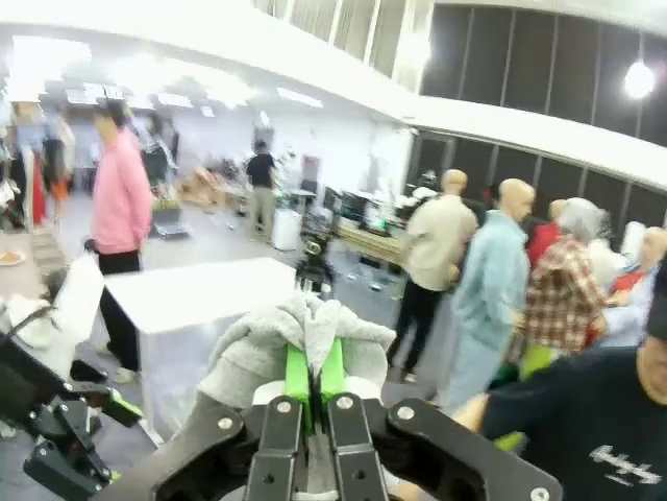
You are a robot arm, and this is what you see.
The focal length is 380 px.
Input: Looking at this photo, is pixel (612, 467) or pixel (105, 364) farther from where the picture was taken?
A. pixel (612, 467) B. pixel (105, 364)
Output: B
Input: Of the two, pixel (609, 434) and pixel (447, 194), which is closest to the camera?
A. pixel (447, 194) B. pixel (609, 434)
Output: B
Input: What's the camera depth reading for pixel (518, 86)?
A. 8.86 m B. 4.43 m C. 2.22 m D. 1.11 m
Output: B
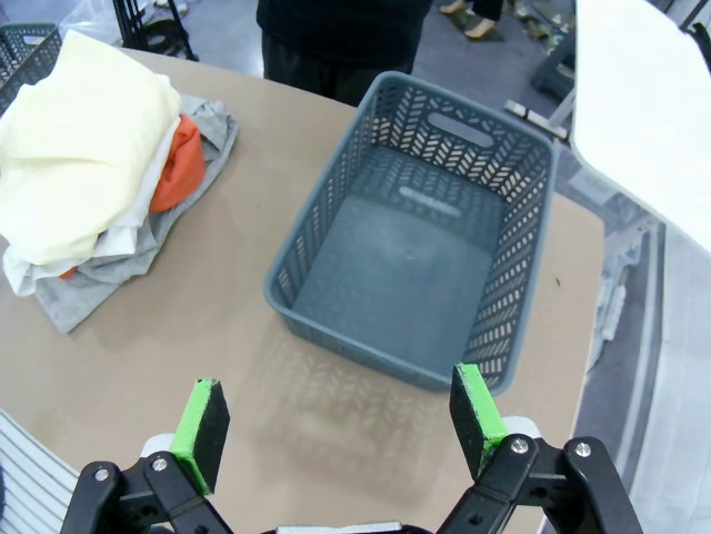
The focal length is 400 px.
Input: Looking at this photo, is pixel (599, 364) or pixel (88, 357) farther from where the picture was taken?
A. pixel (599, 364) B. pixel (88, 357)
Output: A
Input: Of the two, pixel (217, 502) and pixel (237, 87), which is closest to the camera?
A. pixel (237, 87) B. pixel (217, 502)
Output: B
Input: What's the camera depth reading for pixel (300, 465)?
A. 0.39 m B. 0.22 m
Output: A
